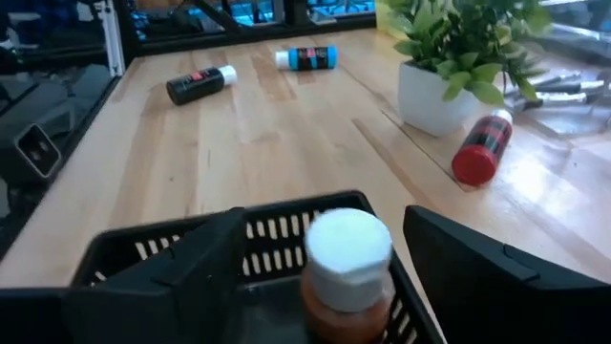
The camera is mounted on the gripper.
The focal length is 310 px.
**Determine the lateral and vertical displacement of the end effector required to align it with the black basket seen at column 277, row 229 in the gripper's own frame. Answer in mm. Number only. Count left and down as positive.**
[+27, +46]

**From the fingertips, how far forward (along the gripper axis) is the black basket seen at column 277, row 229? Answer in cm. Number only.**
7.0

